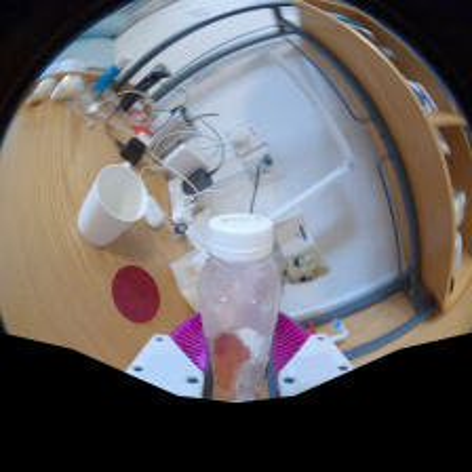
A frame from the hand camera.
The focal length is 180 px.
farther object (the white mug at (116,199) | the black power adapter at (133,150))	the black power adapter
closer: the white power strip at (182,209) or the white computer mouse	the white computer mouse
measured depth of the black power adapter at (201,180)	373 millimetres
